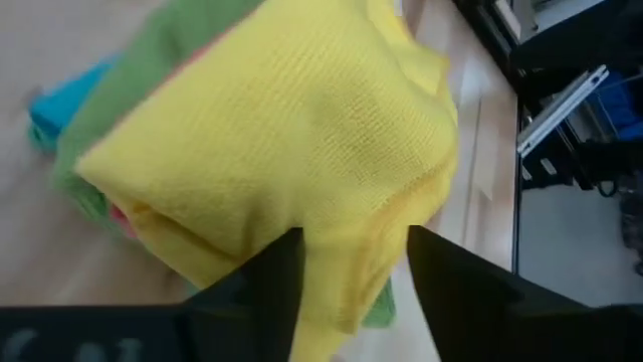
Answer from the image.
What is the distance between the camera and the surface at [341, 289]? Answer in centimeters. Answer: 11.7 cm
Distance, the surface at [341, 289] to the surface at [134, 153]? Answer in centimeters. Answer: 7.9 cm
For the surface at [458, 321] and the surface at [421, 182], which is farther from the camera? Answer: The surface at [421, 182]
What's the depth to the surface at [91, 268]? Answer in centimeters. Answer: 13.0 cm
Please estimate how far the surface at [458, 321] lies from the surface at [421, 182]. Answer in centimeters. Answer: 5.4 cm
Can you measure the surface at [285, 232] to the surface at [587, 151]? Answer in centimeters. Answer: 71.6 cm
